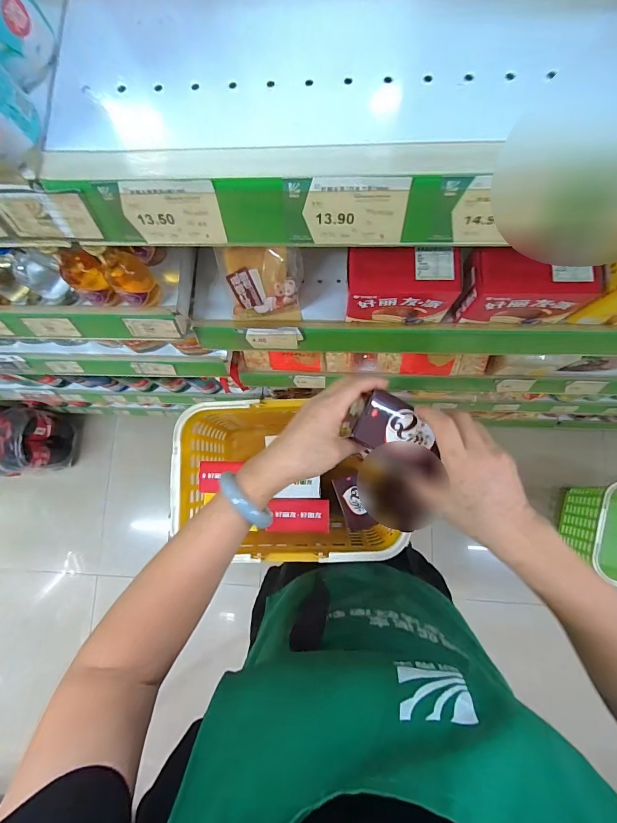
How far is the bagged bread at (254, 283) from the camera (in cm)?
40.8
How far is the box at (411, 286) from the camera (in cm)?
38.7
